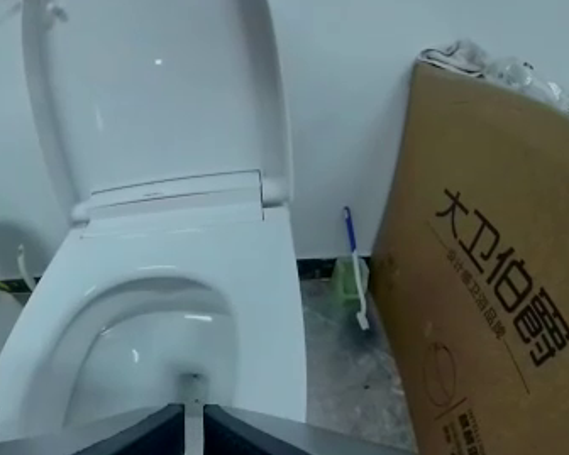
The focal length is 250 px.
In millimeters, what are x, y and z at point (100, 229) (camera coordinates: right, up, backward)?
(-288, 8, -343)

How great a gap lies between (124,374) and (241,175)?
39.2cm

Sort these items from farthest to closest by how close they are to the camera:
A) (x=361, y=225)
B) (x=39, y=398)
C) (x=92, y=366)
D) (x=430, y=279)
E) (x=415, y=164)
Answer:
(x=361, y=225) → (x=415, y=164) → (x=430, y=279) → (x=92, y=366) → (x=39, y=398)

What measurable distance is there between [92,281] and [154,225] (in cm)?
12.6

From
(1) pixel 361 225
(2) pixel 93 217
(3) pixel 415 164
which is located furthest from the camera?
(1) pixel 361 225

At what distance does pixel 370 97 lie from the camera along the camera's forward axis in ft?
1.966

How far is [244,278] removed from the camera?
0.930 ft

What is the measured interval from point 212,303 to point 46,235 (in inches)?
28.91

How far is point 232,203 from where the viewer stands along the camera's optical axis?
385mm

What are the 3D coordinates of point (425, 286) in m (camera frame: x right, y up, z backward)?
(0.316, -0.117, -0.560)

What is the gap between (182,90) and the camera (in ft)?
1.138

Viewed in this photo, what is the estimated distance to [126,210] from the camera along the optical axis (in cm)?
36.0

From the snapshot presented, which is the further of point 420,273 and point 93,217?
point 420,273

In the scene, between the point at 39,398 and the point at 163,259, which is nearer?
the point at 39,398

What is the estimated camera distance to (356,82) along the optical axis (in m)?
0.576

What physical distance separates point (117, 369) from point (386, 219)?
2.486 ft

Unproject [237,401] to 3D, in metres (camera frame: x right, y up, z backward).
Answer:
(-0.030, -0.137, -0.172)

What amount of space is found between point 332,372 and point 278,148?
556 mm

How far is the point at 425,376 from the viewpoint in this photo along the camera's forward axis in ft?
1.677

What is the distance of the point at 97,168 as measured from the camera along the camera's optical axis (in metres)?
0.360

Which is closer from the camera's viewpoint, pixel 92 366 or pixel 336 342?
pixel 92 366

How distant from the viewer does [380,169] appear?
70.8 centimetres

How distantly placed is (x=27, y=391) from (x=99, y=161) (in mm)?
365
